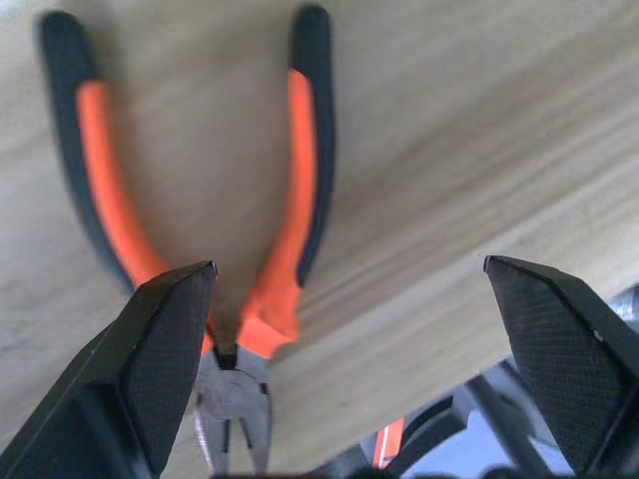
depth of the orange-and-black-handled pliers @ [274, 304] (inches): 4.6
range to the spot at [218, 213] (inches): 5.0
the spot at [179, 373] vs the spot at [394, 121] farther: spot at [394, 121]
the spot at [207, 209] range from camera (inches): 4.9
